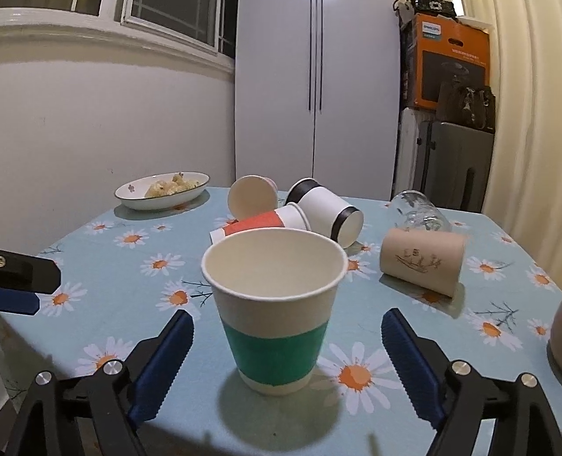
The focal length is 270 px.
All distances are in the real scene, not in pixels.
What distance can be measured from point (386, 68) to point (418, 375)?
168.1 centimetres

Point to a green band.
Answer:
(276, 359)

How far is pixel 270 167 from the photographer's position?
1.691 metres

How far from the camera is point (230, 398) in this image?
0.485 feet

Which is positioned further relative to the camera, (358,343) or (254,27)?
(254,27)

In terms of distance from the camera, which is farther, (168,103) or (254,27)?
(254,27)

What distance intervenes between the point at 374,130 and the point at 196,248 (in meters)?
1.443

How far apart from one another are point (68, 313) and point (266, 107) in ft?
5.196

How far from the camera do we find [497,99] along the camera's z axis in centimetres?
84.9

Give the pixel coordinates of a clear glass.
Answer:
(419, 212)

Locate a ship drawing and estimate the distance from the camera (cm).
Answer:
(423, 261), 23.2 cm

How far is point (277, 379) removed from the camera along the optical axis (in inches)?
5.49

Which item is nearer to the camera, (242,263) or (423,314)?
(242,263)

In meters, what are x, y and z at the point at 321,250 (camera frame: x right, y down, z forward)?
(0.023, 0.013, 0.156)

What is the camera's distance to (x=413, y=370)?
7.7 cm

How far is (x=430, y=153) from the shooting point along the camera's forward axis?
3.488 ft

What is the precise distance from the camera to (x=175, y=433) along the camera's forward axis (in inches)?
4.66

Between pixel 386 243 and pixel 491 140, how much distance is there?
1105mm

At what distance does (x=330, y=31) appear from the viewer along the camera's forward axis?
128.2cm

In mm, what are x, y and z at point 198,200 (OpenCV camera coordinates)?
(-165, -56, 524)
